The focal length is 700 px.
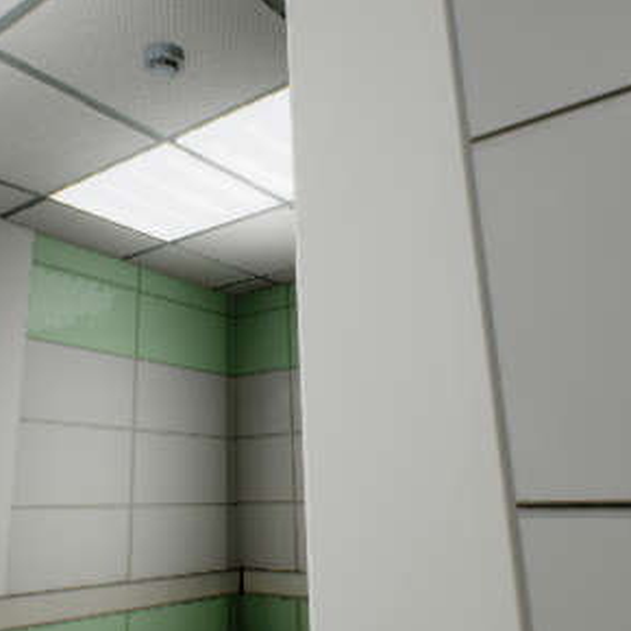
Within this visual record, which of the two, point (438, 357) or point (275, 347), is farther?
point (275, 347)

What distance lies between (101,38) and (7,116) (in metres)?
0.76

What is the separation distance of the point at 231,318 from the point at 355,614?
497cm

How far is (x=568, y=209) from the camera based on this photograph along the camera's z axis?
932 millimetres

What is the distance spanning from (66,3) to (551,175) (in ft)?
6.59

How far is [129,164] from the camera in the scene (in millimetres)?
3480

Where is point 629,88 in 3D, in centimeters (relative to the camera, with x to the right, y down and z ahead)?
(39, -29, 92)

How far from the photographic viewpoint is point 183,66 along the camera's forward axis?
263 centimetres

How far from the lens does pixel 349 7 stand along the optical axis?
1165mm

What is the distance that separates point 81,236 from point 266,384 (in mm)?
1949

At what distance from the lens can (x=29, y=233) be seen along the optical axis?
167 inches

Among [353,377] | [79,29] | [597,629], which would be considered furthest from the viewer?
[79,29]

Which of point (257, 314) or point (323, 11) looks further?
point (257, 314)

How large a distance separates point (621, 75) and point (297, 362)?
15.1 ft

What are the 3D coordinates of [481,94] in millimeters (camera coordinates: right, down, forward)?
(237, -324, 1030)

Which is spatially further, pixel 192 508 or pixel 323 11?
pixel 192 508

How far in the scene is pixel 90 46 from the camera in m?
2.54

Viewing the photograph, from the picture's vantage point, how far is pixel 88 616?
163 inches

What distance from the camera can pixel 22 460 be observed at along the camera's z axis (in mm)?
3987

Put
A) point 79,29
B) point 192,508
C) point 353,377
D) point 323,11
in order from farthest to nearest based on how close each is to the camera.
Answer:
point 192,508, point 79,29, point 323,11, point 353,377

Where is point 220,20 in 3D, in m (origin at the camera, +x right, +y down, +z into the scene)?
(-0.35, -1.08, 2.46)

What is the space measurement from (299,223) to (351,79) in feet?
0.82

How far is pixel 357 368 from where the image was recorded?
3.37 ft
